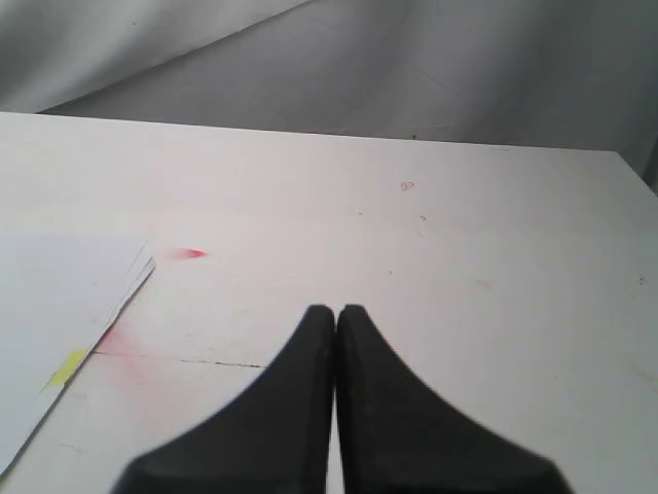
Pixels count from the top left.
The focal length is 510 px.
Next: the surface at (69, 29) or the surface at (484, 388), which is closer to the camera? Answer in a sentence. Between the surface at (484, 388) and the surface at (69, 29), the nearer to the camera turns out to be the surface at (484, 388).
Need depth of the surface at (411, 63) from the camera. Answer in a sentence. The range from the camera to the surface at (411, 63) is 33.7in.
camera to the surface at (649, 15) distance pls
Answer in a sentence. From the look of it, the surface at (649, 15) is 30.5in from the camera.
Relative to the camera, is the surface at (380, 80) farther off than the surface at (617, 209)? Yes.
